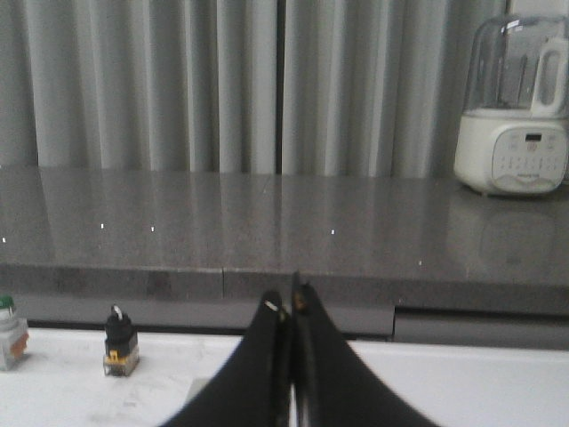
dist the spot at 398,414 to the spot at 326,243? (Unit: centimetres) The estimated distance from the spot at 326,243 to the spot at 398,414 is 60.2 cm.
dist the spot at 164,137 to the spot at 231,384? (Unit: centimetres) The estimated distance from the spot at 231,384 to the spot at 164,137 is 116.2 cm.
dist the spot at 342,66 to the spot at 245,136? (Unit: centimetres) The estimated distance from the spot at 245,136 to the spot at 342,66 is 31.0 cm.
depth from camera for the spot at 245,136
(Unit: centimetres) The distance between the camera and the spot at 245,136 comes out to 118.3 cm.
